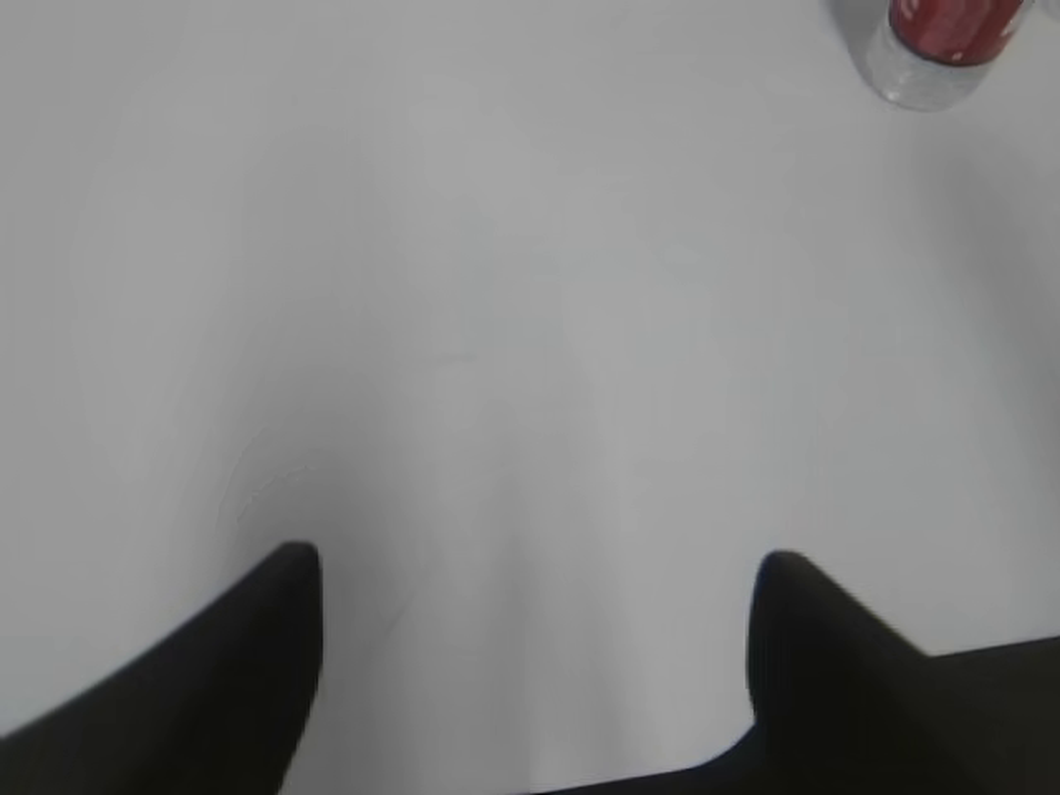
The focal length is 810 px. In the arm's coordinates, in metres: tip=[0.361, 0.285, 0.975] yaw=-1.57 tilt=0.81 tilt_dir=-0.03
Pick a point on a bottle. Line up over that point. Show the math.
Bottle: at (963, 32)
Where the gripper would land: (522, 705)
Gap right in the image ≈ 0.189 m
Gap up in the image ≈ 0.277 m
Image right, in the arm's axes = (cos(yaw), sin(yaw)) = (cos(-1.57), sin(-1.57)) = (0.001, -1.000)
Image up, in the arm's axes = (-sin(yaw), cos(yaw)) = (1.000, 0.001)
Move = gap right * image right + gap up * image up = 0.189 * (0.001, -1.000) + 0.277 * (1.000, 0.001) = (0.277, -0.189) m
Target = tip + move = (0.361, 0.285) + (0.277, -0.189) = (0.638, 0.096) m
Distance to move = sqrt(0.277^2 + (-0.189)^2) = 0.335 m
Lined up before the move (within 0.02 m)? 0.335 >= 0.02, so no
